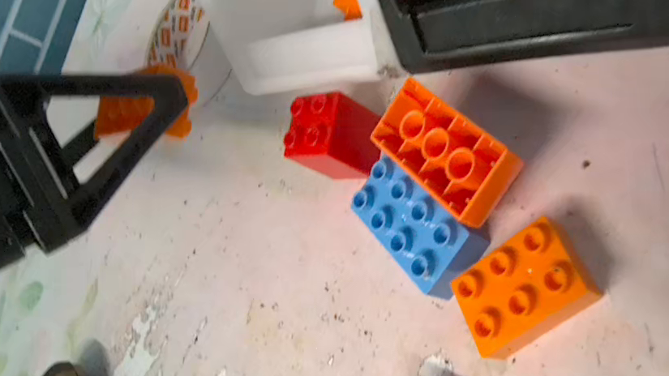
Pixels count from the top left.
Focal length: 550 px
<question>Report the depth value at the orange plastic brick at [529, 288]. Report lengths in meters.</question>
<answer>0.206 meters</answer>
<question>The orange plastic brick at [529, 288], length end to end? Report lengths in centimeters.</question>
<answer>4.8 centimeters</answer>
